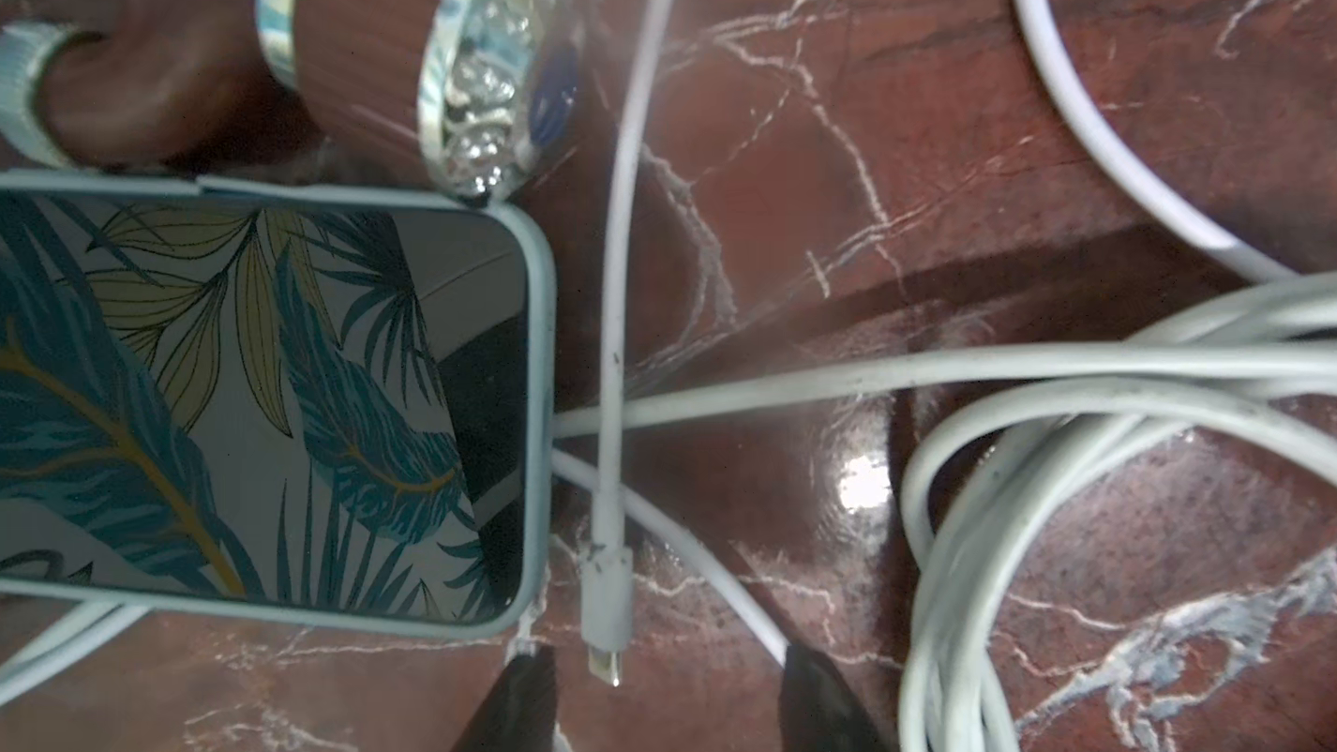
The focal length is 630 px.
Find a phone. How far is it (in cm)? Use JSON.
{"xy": [207, 396], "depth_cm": 11.2}
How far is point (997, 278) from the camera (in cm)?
11.4
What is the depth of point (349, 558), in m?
0.112
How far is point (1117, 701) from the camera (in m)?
0.128
